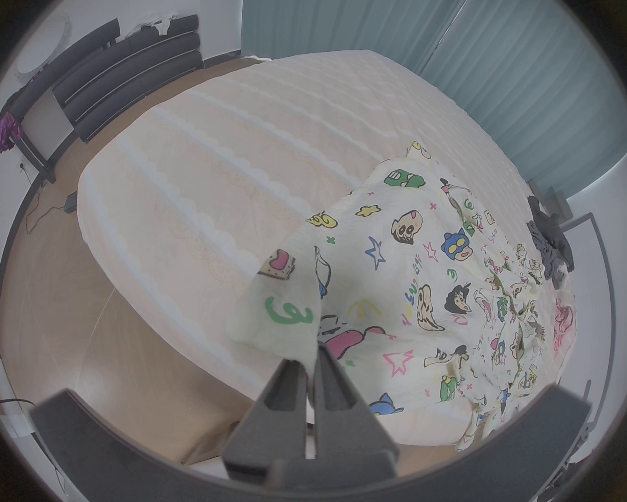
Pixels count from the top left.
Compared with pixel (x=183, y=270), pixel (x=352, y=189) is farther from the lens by 6.6 centimetres.
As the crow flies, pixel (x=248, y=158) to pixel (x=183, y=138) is 10.8 centimetres.
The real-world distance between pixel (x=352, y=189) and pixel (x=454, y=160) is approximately 33.6 centimetres.
